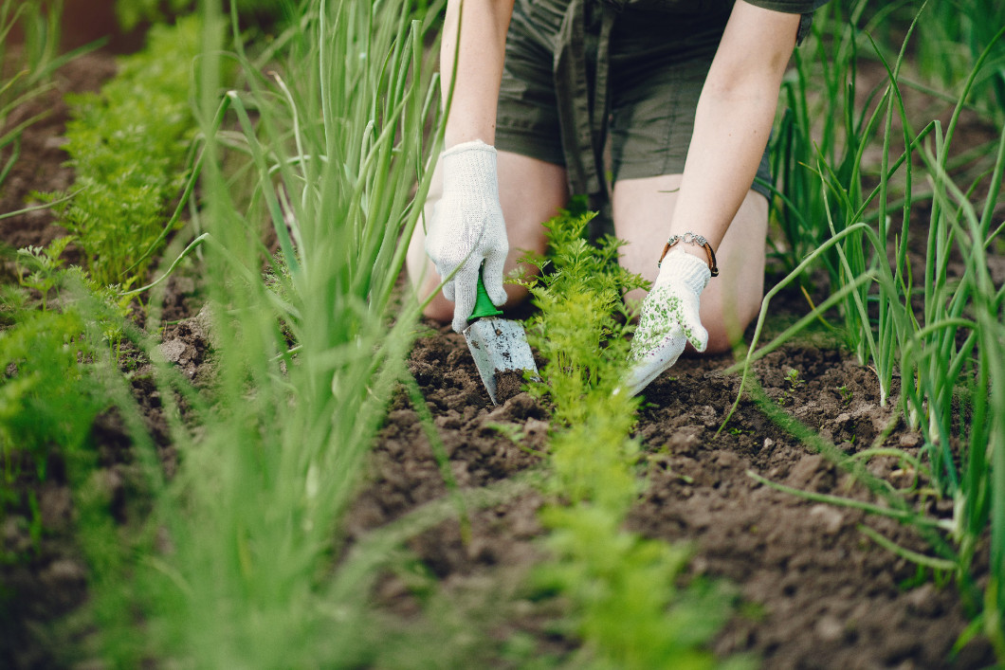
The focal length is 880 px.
how much farther is the white gardening glove at (468, 228) compared to point (576, 337)
Measure in cm. Answer: 15
I want to know how far the hand trowel is from the camera. Measure in cm. Answer: 81
depth of point (737, 536)
Measure in cm. Answer: 62
Say the depth of point (238, 509). Measure in cm. Answer: 53
the depth at point (922, 535)? Measure in cm. Answer: 62
